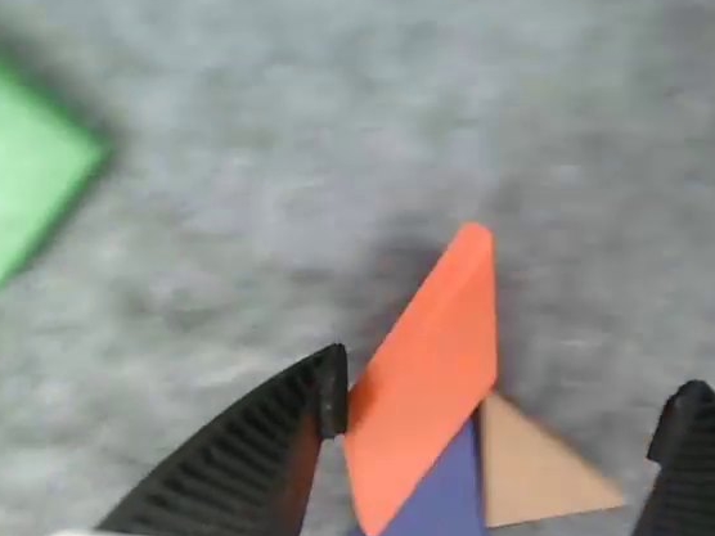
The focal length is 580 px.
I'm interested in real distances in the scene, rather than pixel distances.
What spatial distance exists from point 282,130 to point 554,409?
0.292ft

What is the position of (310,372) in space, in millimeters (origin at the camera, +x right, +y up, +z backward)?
(-9, -21, -115)

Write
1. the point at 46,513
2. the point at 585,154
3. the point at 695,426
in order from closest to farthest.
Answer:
1. the point at 695,426
2. the point at 585,154
3. the point at 46,513

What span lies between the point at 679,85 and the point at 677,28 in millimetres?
11

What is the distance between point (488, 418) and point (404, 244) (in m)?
0.04

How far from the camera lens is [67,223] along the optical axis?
0.395 feet

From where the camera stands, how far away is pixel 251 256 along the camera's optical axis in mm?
123

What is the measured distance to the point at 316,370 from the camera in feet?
0.38

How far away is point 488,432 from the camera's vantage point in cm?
12.9

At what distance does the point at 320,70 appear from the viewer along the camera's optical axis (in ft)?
0.36

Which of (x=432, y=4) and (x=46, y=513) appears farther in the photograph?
(x=46, y=513)

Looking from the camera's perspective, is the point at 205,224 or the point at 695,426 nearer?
the point at 695,426

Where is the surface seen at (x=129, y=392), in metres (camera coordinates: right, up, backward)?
(-0.051, -0.028, -0.132)

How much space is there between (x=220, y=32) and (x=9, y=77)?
0.04 m

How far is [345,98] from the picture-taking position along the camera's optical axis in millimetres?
113

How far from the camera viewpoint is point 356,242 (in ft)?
0.40

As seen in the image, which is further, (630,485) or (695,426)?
(630,485)

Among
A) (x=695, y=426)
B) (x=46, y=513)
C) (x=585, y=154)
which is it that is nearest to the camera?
(x=695, y=426)

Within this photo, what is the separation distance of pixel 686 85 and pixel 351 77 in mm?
66

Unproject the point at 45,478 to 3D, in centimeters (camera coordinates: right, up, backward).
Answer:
(-7.2, -4.9, -13.8)

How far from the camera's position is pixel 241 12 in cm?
10.8

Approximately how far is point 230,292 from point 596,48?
88mm

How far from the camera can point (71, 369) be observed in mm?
130
